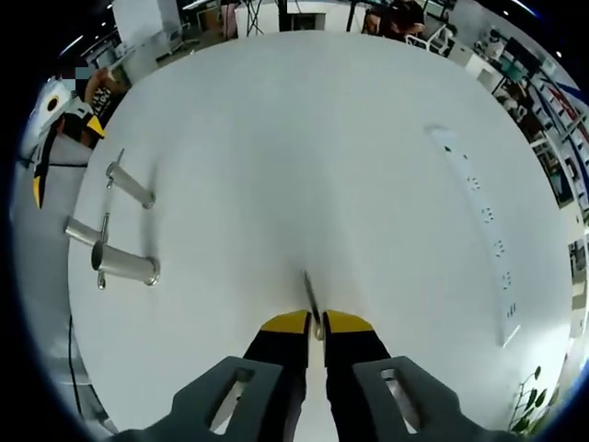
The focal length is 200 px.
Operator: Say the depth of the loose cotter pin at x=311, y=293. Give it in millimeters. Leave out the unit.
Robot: 132
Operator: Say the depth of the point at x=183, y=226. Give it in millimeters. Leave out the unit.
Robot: 145
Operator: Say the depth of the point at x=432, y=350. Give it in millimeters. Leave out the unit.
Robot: 115
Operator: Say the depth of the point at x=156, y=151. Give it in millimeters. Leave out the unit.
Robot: 173
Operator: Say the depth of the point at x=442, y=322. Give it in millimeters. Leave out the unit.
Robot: 123
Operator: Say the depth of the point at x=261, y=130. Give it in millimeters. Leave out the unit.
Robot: 181
